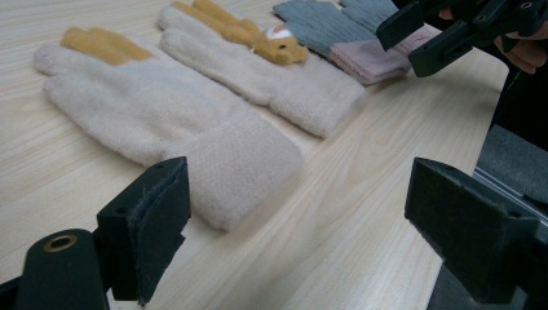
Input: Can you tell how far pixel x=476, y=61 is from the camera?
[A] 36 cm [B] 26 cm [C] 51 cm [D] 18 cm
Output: [A]
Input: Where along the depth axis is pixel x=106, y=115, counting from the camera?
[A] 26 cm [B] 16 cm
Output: [B]
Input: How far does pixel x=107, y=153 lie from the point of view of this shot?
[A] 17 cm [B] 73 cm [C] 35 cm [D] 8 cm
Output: [A]
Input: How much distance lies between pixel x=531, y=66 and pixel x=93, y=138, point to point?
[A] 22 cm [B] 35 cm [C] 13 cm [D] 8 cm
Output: [B]
